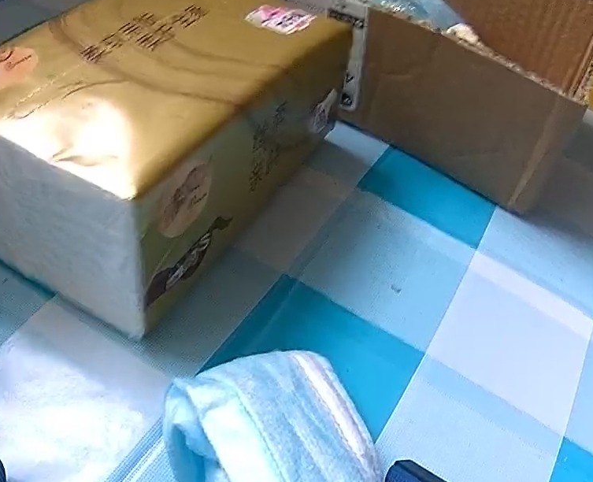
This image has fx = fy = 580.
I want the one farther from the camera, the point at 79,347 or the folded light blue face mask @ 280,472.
The point at 79,347
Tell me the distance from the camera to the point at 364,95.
Around 255 mm
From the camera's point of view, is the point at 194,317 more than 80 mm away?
Yes
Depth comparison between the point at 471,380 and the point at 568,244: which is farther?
The point at 568,244
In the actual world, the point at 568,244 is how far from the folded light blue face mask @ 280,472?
Around 186 mm
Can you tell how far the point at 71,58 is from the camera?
Around 170 mm
